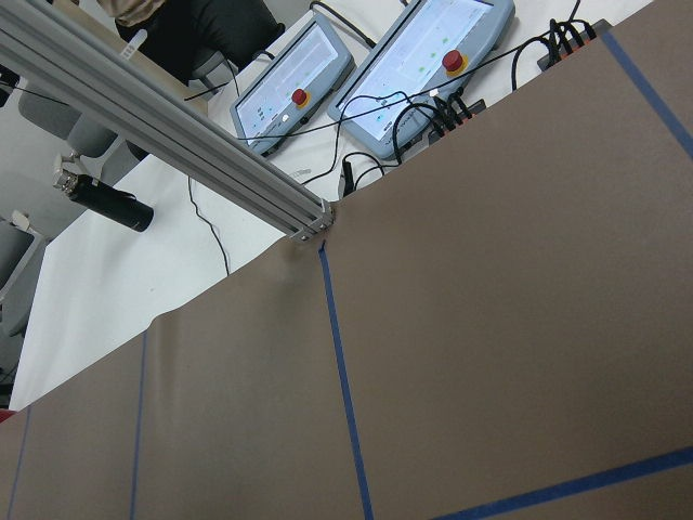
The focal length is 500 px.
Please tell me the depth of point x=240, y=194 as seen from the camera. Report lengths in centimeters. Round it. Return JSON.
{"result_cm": 60}
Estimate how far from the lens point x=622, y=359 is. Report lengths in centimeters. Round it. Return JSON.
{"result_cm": 40}
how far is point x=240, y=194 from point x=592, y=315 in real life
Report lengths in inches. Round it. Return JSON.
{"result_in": 16}
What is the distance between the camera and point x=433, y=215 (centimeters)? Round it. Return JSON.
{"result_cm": 57}
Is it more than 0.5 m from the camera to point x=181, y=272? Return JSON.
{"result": true}
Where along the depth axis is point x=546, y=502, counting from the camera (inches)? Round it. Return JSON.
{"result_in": 16}
